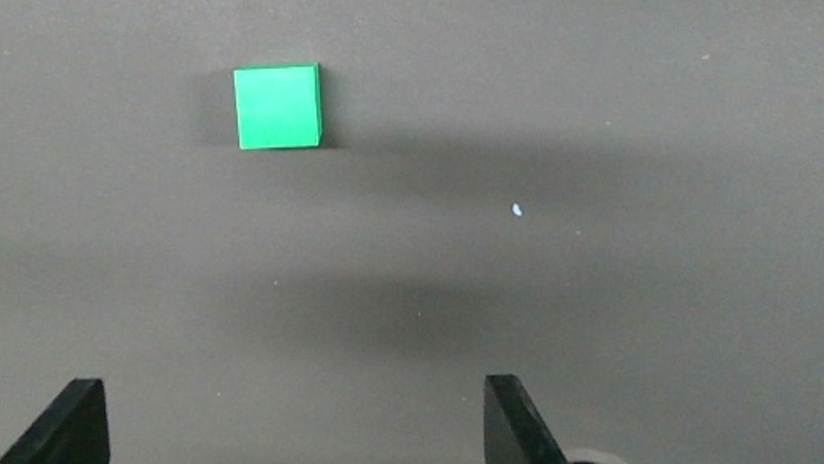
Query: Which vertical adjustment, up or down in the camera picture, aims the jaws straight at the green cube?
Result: up
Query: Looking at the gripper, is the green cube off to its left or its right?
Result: left
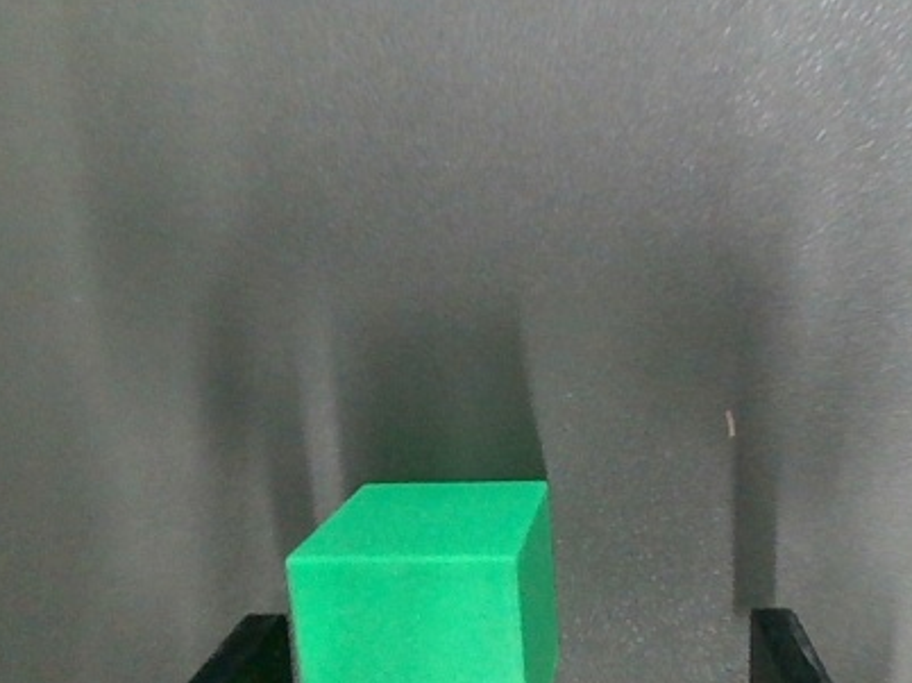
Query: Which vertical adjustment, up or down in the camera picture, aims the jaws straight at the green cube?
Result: up
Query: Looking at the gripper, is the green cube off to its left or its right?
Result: left
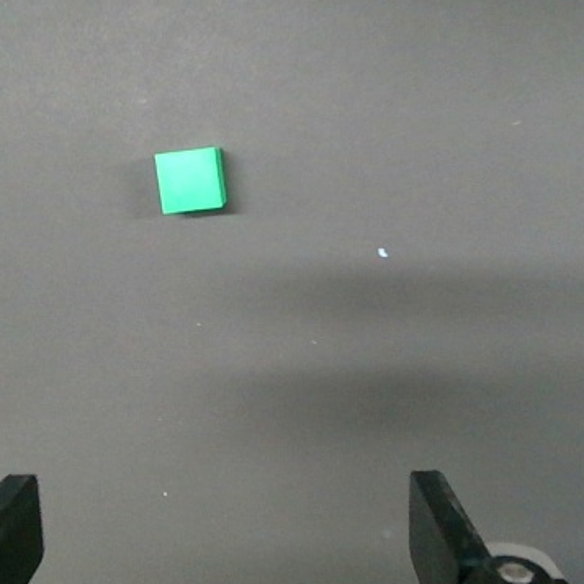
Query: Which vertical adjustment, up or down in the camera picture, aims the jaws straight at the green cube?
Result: up
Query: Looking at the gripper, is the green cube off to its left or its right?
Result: left
